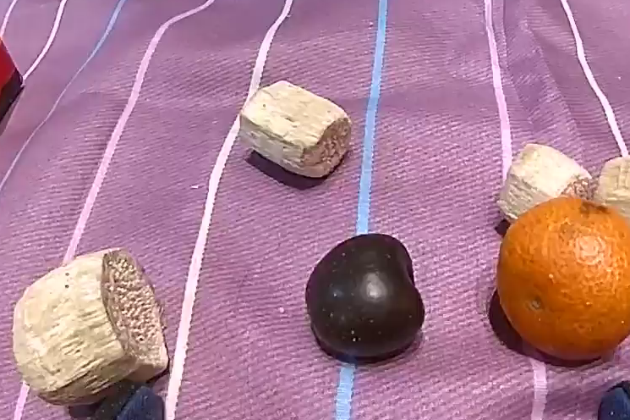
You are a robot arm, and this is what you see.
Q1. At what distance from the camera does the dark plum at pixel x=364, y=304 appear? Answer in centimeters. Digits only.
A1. 10.8

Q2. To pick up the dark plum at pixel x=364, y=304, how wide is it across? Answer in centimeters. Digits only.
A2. 2.4

